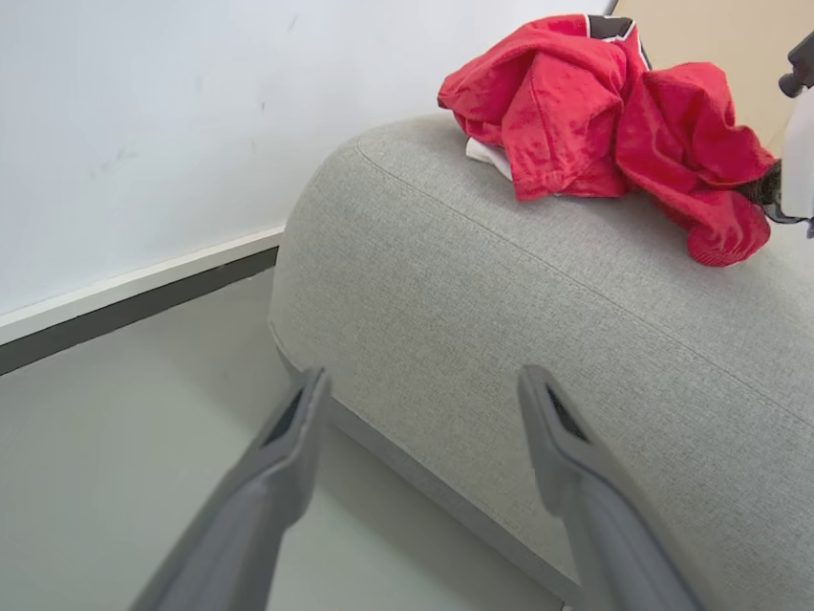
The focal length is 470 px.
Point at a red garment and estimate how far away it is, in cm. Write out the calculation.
Location: (606, 125)
Edges: (460, 70), (761, 175)
Apparent span = sqrt((761 - 460)^2 + (175 - 70)^2) = 319 px
True span: about 23.1 cm
Depth = focal length * true span / apparent span = 470 * 23.1 / 319 = 34.0 cm
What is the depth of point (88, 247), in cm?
48.0
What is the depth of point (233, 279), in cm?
68.7
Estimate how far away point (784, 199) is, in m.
0.298
